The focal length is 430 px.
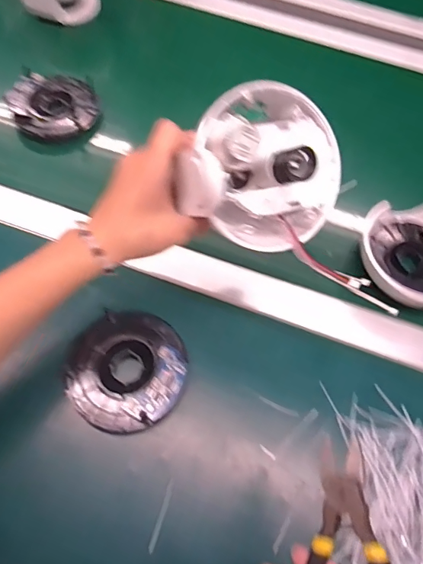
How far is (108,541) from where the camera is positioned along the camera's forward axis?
33.1 centimetres

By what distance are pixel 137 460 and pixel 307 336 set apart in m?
0.196

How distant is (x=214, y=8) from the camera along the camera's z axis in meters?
0.693

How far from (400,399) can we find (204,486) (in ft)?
0.626

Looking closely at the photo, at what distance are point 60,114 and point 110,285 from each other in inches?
9.29

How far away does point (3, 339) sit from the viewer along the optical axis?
0.293m

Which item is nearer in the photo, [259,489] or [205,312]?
[259,489]

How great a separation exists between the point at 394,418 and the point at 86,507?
0.267 meters

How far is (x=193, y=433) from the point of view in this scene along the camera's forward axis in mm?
373

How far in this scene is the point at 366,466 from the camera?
362 mm

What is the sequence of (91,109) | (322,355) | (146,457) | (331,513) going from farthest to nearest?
(91,109), (322,355), (146,457), (331,513)

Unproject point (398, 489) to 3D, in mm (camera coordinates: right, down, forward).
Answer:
(154, 171, 357)

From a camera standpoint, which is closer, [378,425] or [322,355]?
[378,425]

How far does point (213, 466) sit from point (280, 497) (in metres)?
0.059

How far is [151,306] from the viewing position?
0.436m

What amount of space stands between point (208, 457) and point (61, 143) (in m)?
0.387

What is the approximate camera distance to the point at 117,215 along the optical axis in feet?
1.020

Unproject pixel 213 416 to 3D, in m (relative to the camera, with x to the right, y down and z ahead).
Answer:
(0.002, 0.131, 0.422)

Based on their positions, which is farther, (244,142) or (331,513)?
(244,142)

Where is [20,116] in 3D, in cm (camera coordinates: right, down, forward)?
(-22.7, -19.8, 51.0)

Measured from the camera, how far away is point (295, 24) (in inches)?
28.11

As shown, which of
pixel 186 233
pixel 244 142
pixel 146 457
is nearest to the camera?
pixel 244 142

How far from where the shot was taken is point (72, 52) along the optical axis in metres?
0.668
